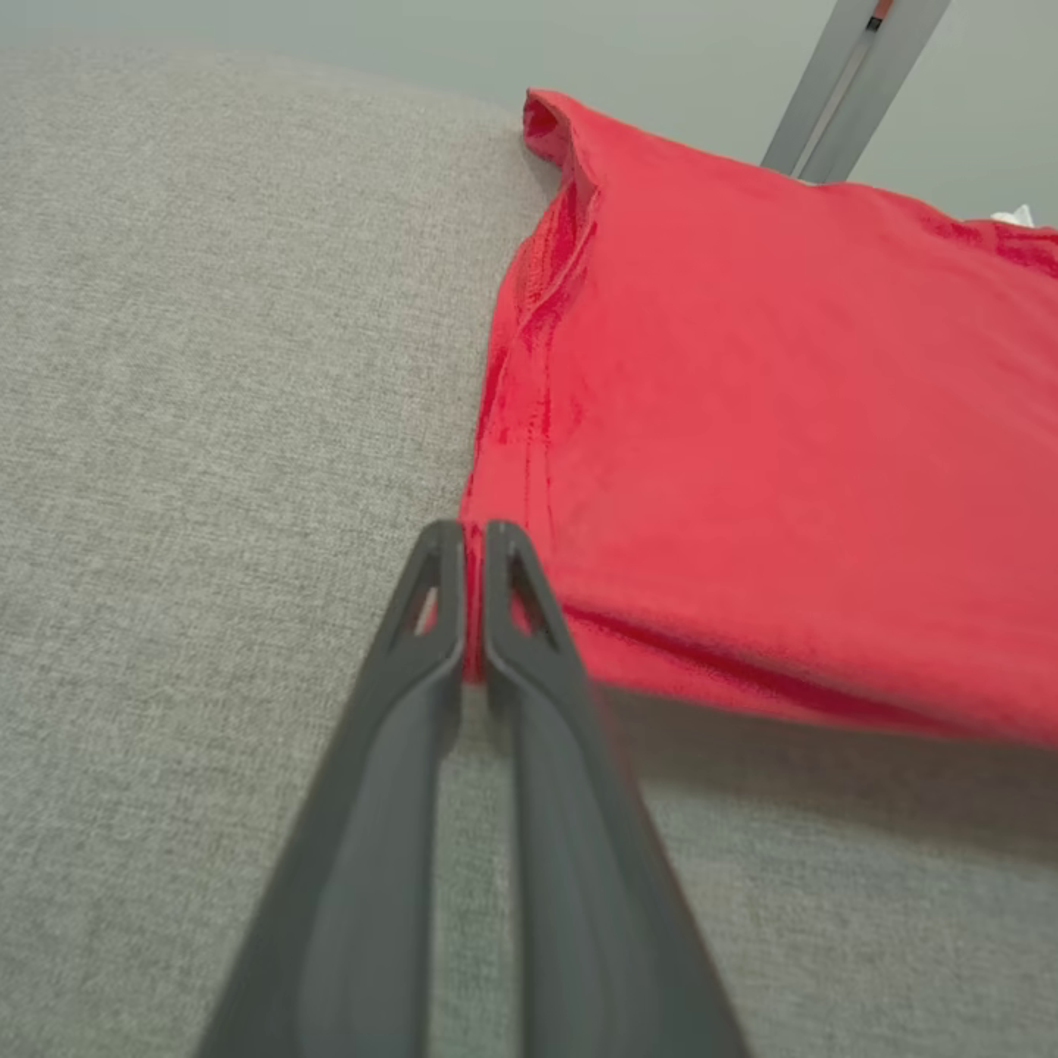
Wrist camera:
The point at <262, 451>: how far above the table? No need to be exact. about 0 inches
